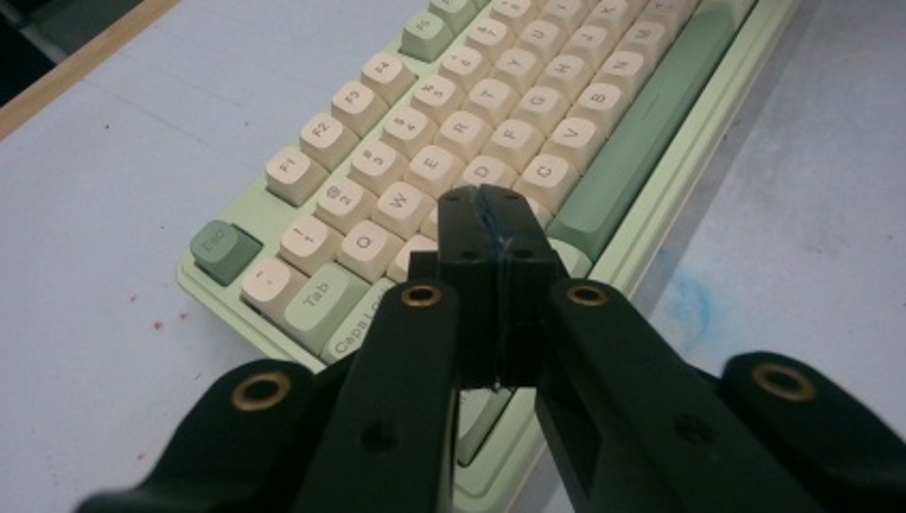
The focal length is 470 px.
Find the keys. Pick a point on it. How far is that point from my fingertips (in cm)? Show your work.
Where the fingertips would meet: pixel (473, 236), depth ~ 10.8 cm
Keys: pixel (471, 129), depth ~ 17.0 cm
Forward = object depth - fingertip depth = 17.0 - 10.8 = 6.2 cm
Right of the fingertips ~ 0.2 cm
Down from the fingertips ~ -4.2 cm
Straight-line distance = sqrt(forward**2 + right**2 + down**2) = sqrt(6.2**2 + 0.2**2 + (-4.2)**2) = 7.5 cm
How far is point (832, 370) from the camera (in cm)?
13.2
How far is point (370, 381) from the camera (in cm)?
5.8
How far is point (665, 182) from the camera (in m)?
0.151
